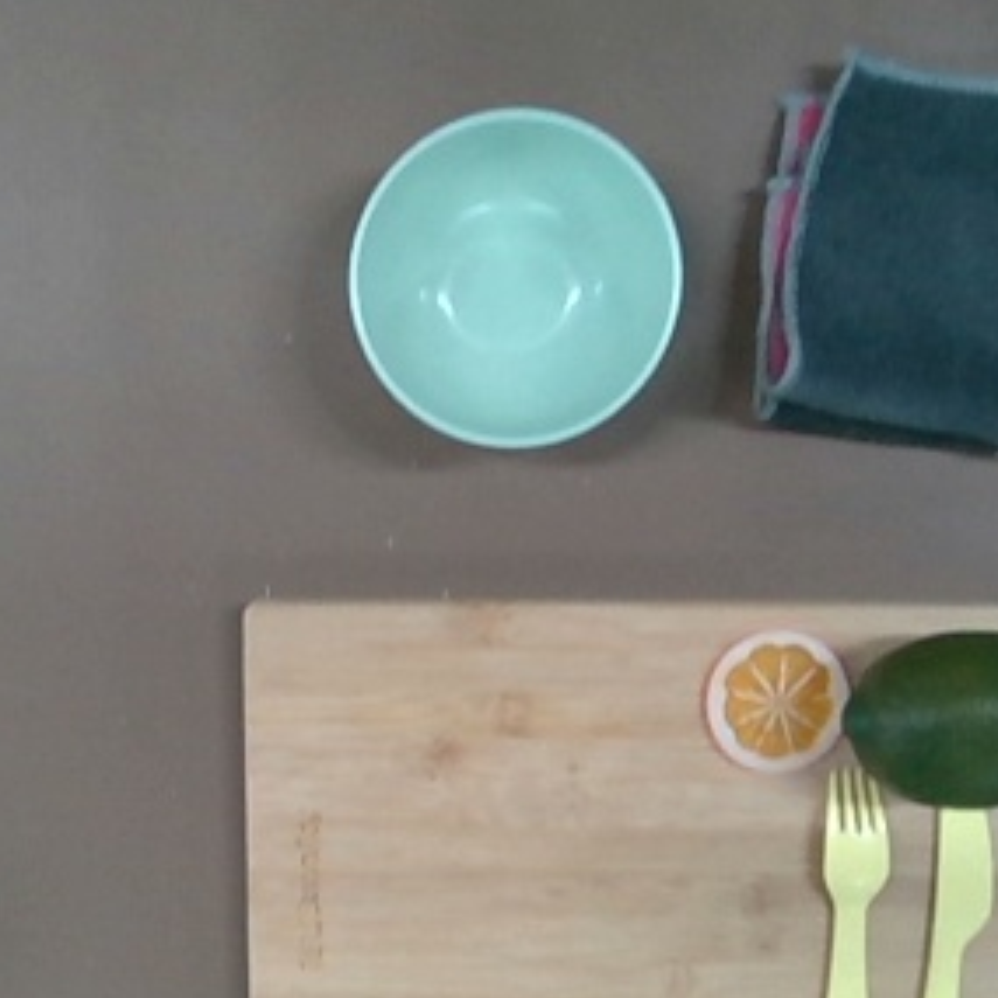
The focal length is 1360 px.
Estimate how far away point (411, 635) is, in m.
0.556
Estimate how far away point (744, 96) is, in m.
0.533
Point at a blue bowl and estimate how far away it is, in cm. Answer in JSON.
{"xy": [516, 260], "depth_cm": 53.5}
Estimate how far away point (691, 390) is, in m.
0.548
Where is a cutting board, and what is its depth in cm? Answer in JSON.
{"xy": [527, 891], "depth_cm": 56.6}
